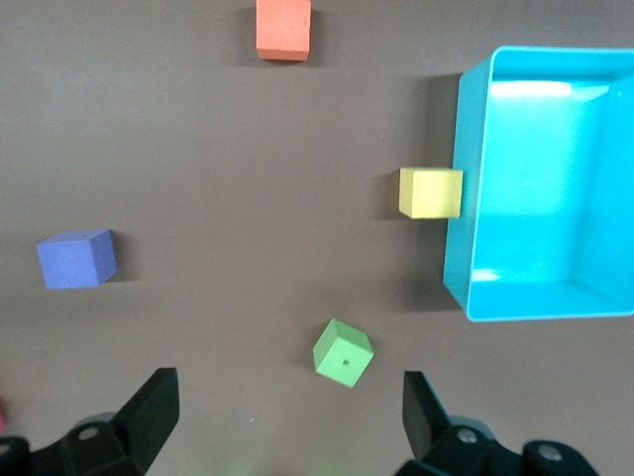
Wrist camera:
Q: Jaw opening for the block at (342, 352)? Tell me briefly.
A: roughly 3.1 in
Q: How far is the block at (342, 352) from me, looking through this camera? Tell me briefly.
A: The camera is 20.4 in from the block at (342, 352).
